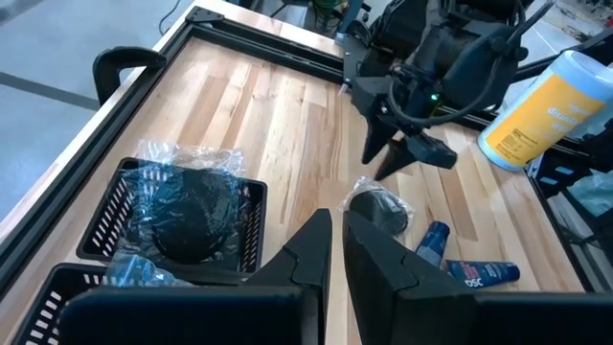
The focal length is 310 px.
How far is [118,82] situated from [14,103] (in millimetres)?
1440

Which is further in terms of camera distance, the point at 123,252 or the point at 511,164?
the point at 511,164

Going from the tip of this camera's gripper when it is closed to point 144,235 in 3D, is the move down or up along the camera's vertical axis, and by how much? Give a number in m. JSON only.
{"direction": "down", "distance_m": 0.038}

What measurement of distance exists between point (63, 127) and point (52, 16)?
990 mm

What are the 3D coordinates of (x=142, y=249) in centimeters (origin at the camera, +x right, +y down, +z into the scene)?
(-15.6, 7.0, 28.9)

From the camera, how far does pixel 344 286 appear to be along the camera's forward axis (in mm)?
369

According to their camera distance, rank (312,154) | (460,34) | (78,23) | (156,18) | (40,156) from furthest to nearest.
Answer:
(156,18) → (78,23) → (40,156) → (312,154) → (460,34)

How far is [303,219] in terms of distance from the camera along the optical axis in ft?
1.35

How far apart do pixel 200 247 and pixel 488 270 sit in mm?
376

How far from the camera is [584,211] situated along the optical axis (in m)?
2.12

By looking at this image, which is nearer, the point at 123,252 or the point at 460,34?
the point at 123,252

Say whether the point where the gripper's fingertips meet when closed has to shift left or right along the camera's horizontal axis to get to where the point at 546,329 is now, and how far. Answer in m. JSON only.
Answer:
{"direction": "right", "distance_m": 0.017}

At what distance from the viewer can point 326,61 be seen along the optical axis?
662 millimetres

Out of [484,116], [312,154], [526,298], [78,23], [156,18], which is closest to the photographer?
[526,298]

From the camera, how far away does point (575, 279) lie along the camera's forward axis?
49.8 cm

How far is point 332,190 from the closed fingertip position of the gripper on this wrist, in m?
0.35

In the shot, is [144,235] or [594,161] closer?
[144,235]

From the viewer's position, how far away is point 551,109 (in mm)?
535

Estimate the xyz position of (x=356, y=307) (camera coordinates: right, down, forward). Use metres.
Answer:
(0.014, 0.037, 0.088)

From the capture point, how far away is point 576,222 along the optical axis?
2.19 m

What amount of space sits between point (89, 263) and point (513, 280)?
51.0 cm

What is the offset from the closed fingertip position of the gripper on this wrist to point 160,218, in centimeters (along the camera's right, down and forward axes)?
(-15.2, 2.2, 18.6)

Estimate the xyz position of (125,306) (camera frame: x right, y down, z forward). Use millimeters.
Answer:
(-20, 15, 34)

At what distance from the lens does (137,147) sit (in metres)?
0.40

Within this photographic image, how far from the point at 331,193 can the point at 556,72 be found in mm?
441

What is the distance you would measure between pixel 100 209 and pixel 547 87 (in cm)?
68.2

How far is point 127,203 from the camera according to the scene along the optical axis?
31.8cm
